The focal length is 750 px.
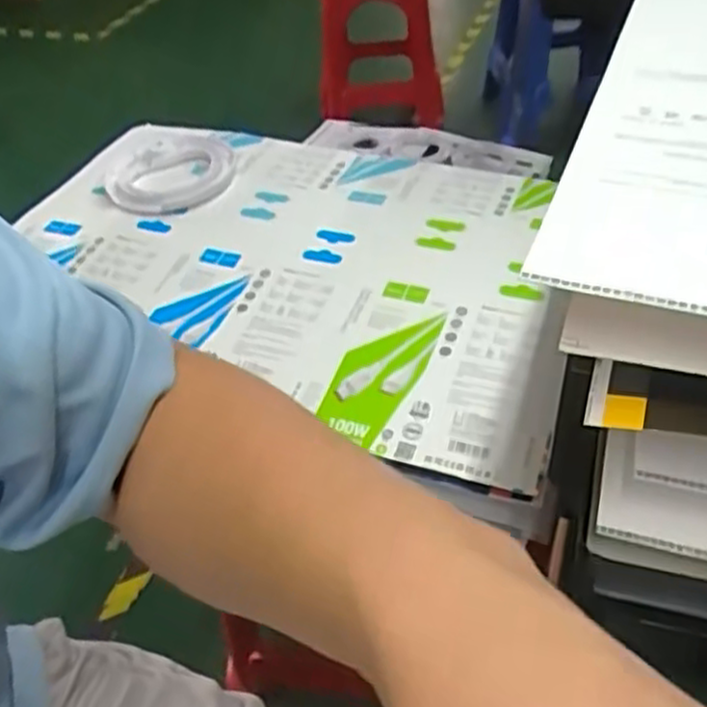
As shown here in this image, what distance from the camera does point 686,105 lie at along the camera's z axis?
30.2 centimetres

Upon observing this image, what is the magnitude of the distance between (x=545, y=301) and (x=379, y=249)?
0.513 feet

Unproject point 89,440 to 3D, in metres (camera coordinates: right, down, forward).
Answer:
(-0.108, 0.036, 0.307)

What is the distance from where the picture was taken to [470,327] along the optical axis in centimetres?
59.8

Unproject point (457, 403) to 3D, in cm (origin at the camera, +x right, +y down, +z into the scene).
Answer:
(7.7, 3.7, 55.7)

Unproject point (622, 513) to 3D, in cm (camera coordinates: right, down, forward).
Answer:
(10.0, 6.0, 28.1)

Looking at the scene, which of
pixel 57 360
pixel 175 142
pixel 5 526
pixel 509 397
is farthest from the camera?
pixel 175 142

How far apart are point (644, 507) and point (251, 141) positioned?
0.661 metres

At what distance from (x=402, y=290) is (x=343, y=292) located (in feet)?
0.163

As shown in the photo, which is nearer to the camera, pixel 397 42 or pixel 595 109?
pixel 595 109

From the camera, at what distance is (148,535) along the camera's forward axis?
1.045ft

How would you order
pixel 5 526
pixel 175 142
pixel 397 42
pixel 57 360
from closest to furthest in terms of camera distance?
pixel 57 360 < pixel 5 526 < pixel 175 142 < pixel 397 42

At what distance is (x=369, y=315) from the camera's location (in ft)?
2.033

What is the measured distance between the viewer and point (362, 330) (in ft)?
2.005

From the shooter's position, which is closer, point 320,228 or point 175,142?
point 320,228

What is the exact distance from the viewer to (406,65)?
2.239 m

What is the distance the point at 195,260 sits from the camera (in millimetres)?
690

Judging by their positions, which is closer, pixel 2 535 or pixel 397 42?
pixel 2 535

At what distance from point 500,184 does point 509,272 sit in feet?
0.461

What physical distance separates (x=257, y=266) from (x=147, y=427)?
1.216 ft

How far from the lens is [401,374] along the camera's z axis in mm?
575

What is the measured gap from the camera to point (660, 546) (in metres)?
0.278

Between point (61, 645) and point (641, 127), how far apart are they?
1.478ft
